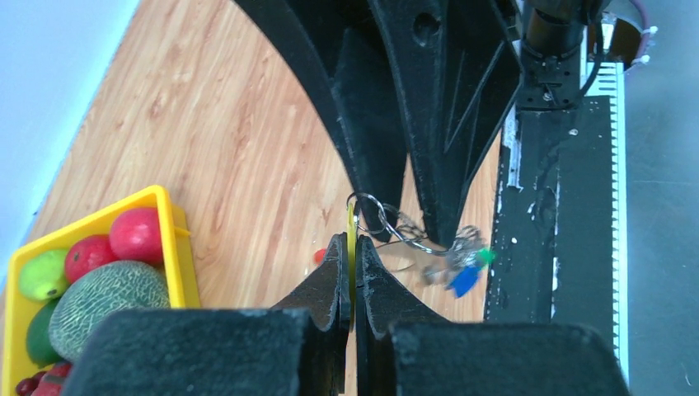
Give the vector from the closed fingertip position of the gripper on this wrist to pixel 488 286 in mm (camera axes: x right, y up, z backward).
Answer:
(147, -76, -240)

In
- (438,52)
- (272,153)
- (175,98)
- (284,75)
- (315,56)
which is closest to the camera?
(438,52)

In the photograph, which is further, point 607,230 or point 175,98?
point 175,98

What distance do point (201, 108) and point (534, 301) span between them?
1.799 ft

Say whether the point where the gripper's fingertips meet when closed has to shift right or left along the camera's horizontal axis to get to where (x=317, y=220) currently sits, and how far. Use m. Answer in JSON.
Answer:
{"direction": "left", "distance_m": 0.048}

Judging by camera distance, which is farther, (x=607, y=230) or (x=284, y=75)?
(x=284, y=75)

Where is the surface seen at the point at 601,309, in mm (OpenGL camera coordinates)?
(245, -108, -352)

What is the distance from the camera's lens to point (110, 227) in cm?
44.6

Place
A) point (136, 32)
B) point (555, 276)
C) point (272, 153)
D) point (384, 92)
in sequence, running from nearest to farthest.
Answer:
point (384, 92) → point (555, 276) → point (272, 153) → point (136, 32)

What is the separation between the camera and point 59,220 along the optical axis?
572 mm

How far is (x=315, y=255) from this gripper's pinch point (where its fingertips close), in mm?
304

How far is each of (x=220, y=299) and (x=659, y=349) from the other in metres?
0.48

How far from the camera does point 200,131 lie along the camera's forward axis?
0.56 meters

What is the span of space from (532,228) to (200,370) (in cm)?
42.1

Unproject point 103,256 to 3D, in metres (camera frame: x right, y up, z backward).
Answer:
(-0.321, -0.069, -0.447)

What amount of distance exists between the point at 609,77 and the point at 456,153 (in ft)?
1.39

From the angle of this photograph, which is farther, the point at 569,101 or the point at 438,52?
the point at 569,101

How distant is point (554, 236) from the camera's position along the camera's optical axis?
386 millimetres

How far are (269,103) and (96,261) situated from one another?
315 mm

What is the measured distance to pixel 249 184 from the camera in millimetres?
507

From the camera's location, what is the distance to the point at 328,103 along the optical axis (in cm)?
13.4

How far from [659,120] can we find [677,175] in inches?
2.65

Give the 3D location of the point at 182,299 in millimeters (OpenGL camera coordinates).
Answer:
(-202, -115, -412)

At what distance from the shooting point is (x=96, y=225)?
480mm

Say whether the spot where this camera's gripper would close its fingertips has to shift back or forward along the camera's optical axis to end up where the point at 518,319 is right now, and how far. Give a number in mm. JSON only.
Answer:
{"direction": "forward", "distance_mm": 220}

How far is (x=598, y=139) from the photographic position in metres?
0.41

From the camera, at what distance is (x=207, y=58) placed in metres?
0.61
